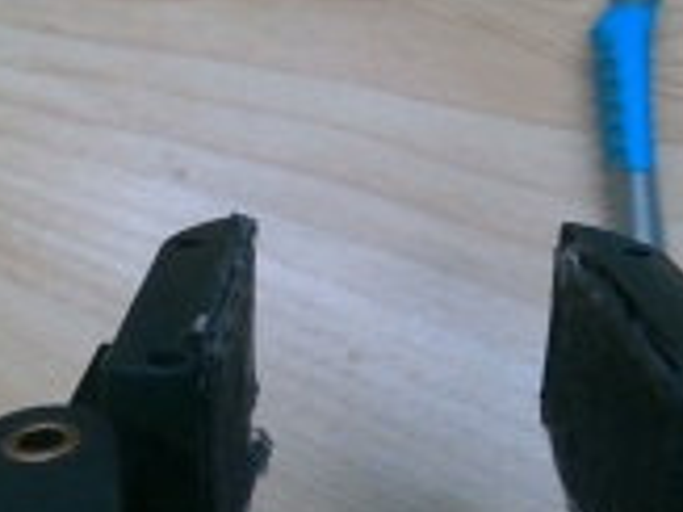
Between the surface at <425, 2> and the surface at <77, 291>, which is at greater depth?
The surface at <425, 2>, by depth.

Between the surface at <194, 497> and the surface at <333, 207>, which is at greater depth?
The surface at <333, 207>, by depth.

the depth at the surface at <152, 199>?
Somewhere near 159 millimetres.

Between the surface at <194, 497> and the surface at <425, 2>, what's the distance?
Somewhere around 131 millimetres.

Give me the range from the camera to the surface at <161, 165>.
It's 162 millimetres away.

